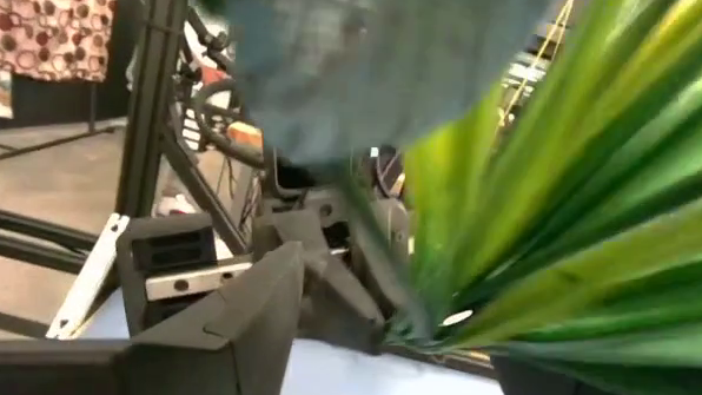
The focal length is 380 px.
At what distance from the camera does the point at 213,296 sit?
0.236 ft

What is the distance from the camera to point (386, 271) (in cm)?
14.9

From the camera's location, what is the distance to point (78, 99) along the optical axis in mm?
3136

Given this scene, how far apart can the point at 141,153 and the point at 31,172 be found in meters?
2.489

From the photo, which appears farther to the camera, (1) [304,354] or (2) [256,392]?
(1) [304,354]

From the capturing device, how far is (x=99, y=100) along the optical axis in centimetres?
328.7

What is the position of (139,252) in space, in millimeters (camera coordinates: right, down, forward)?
(-95, 25, 172)

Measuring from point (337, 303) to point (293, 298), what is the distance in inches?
1.90

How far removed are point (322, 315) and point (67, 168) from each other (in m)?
3.032

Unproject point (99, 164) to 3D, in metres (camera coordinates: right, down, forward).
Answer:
(-1.796, -0.236, 2.738)

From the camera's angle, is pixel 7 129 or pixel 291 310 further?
pixel 7 129

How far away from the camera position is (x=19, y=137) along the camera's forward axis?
272.8 cm

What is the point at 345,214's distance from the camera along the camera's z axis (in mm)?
202

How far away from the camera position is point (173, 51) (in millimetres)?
445

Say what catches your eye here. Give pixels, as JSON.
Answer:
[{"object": "leaves", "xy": [547, 223]}]

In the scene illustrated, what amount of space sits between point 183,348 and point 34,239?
693 mm

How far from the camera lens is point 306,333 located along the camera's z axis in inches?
6.14
